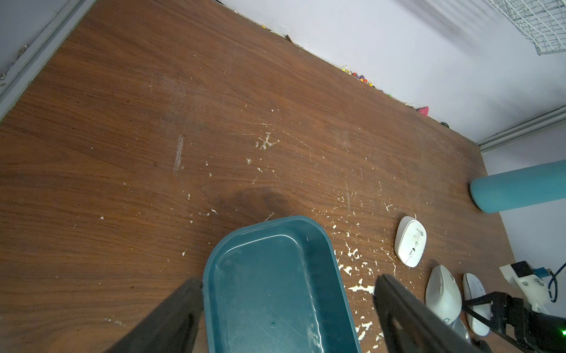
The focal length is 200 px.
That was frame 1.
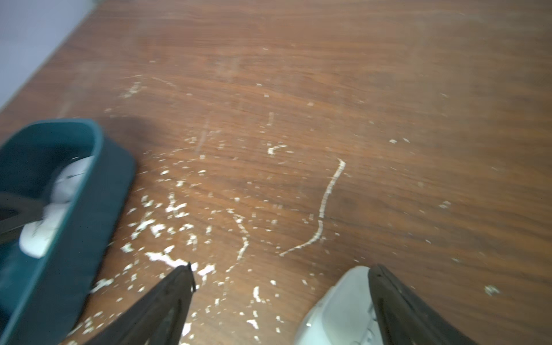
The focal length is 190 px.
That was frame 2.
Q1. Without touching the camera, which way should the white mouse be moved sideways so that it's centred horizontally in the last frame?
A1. Right.

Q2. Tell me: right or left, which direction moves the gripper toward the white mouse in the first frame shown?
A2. Right.

